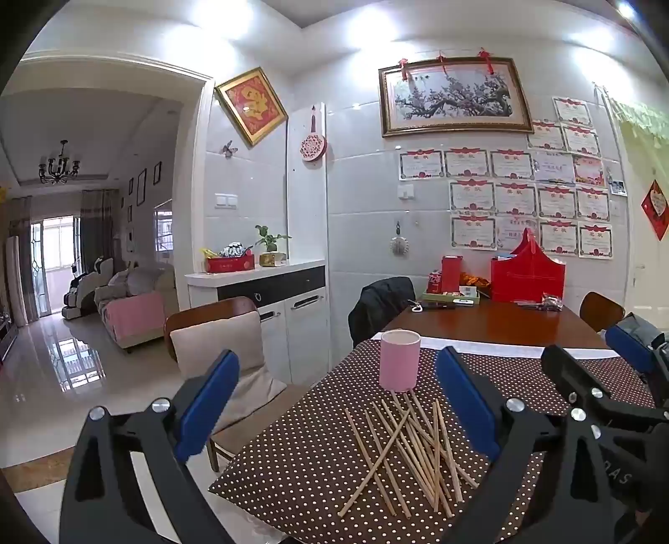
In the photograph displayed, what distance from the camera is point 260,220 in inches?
67.11

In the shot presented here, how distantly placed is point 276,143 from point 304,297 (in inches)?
46.68

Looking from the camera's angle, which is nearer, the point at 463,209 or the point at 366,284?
the point at 463,209

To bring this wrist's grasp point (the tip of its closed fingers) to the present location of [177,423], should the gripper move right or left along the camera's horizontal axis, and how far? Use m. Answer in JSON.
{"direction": "left", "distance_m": 0.054}

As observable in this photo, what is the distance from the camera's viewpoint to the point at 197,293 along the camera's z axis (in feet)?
3.822

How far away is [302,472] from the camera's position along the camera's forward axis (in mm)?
284

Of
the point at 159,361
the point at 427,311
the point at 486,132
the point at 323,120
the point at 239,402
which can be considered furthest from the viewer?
the point at 159,361

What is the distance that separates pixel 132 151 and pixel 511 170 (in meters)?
4.521

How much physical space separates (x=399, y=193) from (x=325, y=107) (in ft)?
3.040

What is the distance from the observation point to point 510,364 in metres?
0.526

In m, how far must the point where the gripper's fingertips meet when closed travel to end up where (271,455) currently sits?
0.308

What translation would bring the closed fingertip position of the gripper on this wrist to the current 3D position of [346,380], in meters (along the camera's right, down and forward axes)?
(0.022, 0.187, 0.408)

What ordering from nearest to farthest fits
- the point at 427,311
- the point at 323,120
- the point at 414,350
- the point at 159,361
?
the point at 414,350 < the point at 427,311 < the point at 323,120 < the point at 159,361

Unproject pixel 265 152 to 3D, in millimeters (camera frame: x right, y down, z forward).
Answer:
(-518, -927, 1659)

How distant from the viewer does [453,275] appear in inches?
50.69

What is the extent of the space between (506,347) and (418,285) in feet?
3.075

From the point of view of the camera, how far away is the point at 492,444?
2.47 inches

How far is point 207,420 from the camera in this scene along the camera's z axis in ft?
0.265

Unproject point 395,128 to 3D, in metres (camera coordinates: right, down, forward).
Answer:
(0.379, -0.976, 1.431)

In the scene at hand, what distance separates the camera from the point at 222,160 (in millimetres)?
1365

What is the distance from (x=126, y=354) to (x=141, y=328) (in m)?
0.369

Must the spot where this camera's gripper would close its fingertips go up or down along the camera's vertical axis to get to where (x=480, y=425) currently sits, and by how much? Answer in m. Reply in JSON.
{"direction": "down", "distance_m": 0.019}

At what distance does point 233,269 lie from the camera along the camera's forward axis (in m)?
1.251

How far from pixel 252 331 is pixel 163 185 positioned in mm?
2817

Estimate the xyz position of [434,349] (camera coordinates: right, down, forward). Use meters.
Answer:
(0.276, 0.195, 0.672)

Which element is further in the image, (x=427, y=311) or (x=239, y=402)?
(x=427, y=311)
